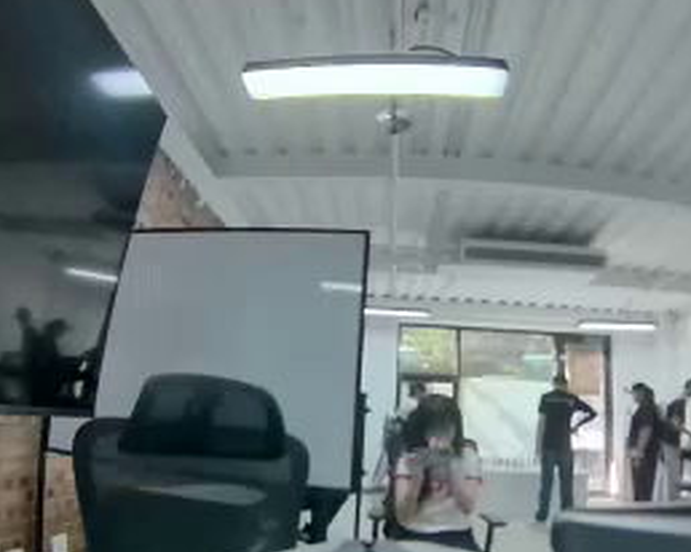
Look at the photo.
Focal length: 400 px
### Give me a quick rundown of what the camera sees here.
It's an indoor office or workshop space with a corrugated white ceiling and long strip lights. A dark high-backed chair sits in front of a whiteboard on the left, next to a large dark screen. Someone is seated near the middle holding something up near their face, and several people are standing in the back near big windows.

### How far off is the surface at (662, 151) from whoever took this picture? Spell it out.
Two hundred fourteen centimetres.

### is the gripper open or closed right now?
Can't tell, no gripper is clearly visible in this frame.

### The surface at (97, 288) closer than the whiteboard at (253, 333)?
Yes.

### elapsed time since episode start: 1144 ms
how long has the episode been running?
1144 ms

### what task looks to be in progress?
No clear manipulation task visible.

